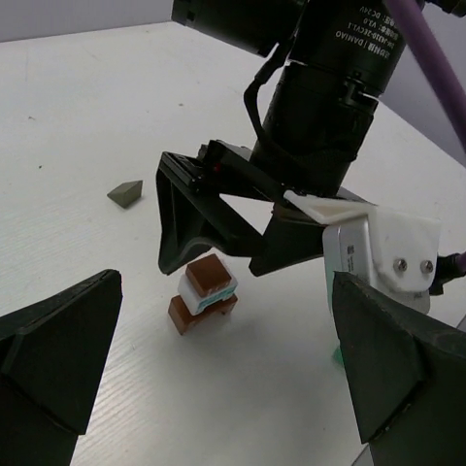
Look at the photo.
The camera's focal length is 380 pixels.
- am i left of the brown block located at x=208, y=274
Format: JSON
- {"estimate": false}
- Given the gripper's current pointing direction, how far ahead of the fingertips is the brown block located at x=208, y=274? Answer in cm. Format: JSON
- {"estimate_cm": 10.2}
